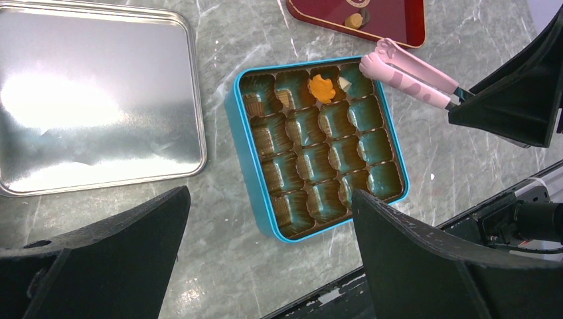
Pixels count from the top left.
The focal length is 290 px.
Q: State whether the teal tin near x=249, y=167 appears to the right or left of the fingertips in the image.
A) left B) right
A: A
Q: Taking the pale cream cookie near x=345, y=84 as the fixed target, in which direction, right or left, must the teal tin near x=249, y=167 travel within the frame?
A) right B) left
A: A
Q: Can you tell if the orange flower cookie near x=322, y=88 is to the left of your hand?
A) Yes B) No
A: B
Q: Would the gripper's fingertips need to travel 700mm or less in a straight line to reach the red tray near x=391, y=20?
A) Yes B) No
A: A
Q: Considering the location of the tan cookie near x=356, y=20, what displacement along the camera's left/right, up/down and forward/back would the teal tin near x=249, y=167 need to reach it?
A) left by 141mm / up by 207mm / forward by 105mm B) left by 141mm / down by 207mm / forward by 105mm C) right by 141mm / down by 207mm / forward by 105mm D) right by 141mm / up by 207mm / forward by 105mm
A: D
